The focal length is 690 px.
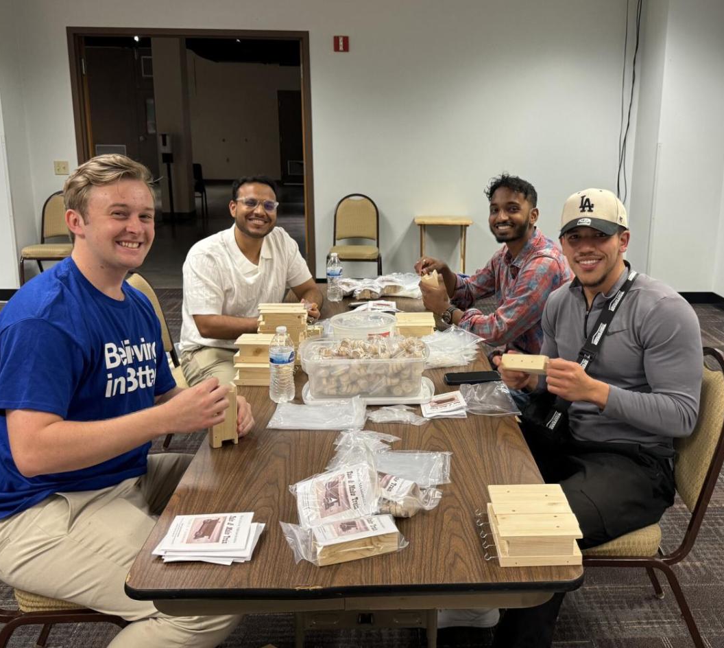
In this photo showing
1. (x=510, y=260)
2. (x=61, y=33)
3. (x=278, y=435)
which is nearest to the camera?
(x=278, y=435)

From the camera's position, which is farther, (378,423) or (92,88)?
(92,88)

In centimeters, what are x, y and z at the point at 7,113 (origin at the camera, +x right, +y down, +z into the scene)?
(-306, -182, 596)

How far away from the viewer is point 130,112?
39.0 feet

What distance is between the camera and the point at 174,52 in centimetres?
1069

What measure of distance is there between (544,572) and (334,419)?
0.75 m

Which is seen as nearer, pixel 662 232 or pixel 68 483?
pixel 68 483

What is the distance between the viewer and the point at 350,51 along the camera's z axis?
6.26 meters

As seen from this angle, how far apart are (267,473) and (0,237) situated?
5.65 m

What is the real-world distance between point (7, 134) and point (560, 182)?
5007 mm

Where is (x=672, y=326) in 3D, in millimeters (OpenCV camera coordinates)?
(777, 6, 1742)

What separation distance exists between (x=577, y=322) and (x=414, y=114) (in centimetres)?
487

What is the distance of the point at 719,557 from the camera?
8.06ft

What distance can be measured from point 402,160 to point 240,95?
11.2 metres

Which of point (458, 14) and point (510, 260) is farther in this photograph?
point (458, 14)

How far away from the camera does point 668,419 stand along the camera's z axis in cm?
171

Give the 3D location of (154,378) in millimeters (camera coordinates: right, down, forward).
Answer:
(-550, 145, 1824)

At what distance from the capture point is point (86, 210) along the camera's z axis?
1.61 m

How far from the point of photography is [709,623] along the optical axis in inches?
83.0

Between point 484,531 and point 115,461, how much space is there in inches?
36.0

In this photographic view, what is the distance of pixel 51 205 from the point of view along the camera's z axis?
6342 millimetres

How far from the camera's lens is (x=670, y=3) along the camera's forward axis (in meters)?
5.72

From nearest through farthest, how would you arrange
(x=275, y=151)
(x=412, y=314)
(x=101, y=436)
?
(x=101, y=436), (x=412, y=314), (x=275, y=151)
